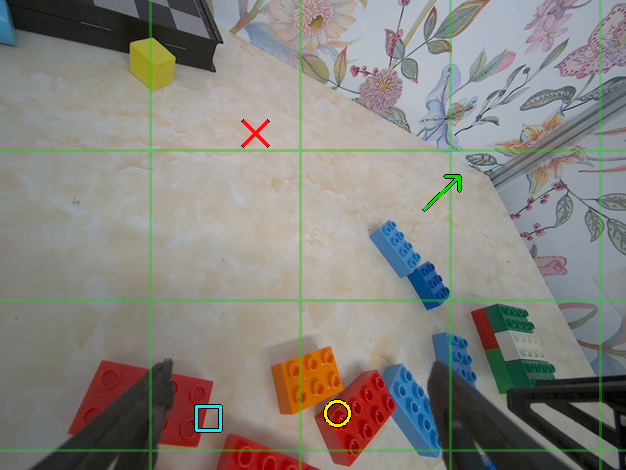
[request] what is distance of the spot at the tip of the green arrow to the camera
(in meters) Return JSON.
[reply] {"result_m": 0.610}
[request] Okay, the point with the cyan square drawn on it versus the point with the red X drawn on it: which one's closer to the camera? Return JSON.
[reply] {"result": "point with the cyan square drawn on it"}
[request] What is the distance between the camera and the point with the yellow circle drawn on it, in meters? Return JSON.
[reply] {"result_m": 0.196}
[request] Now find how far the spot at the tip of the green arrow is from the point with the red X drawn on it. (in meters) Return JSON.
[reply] {"result_m": 0.498}
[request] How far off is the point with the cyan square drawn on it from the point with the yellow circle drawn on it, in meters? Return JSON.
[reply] {"result_m": 0.090}
